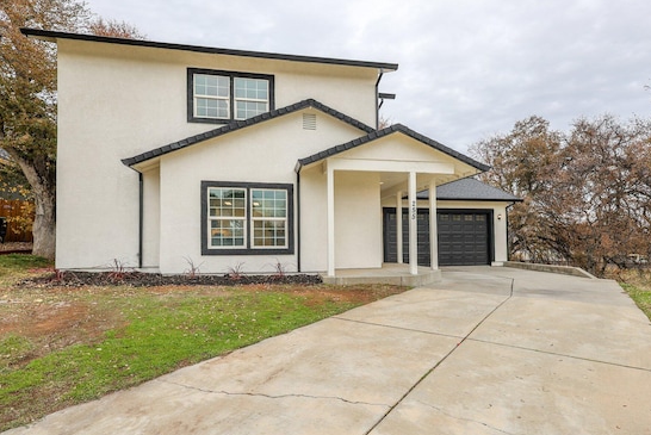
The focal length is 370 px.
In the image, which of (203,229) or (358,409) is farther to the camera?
(203,229)

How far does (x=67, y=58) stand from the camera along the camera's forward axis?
10.7m

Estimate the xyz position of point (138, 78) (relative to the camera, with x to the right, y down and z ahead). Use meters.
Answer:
(-5.40, -4.06, 11.04)

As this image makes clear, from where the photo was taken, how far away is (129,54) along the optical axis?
432 inches

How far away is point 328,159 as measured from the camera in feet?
30.0

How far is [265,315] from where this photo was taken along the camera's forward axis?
242 inches

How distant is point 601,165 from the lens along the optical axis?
52.0ft

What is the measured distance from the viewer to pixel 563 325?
18.4 ft

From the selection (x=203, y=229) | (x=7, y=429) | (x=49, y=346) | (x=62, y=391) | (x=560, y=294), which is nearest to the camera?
(x=7, y=429)

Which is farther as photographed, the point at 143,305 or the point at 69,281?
the point at 69,281

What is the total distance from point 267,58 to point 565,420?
36.7 ft

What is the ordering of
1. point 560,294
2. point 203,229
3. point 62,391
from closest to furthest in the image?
point 62,391, point 560,294, point 203,229

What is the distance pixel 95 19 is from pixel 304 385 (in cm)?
2176

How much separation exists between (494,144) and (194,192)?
21.6 metres

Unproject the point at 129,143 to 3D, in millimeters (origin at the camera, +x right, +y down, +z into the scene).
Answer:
(-5615, -2136, 10975)

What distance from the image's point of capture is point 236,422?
2897mm

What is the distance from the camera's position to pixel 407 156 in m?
9.36

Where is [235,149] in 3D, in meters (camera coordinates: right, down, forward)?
(-2.39, -1.83, 10.09)

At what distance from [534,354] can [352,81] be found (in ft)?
33.2

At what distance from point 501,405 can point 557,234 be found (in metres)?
17.3

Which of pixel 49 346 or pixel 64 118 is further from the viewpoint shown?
pixel 64 118

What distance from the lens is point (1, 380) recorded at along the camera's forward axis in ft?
12.2

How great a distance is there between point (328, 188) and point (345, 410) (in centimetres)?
659
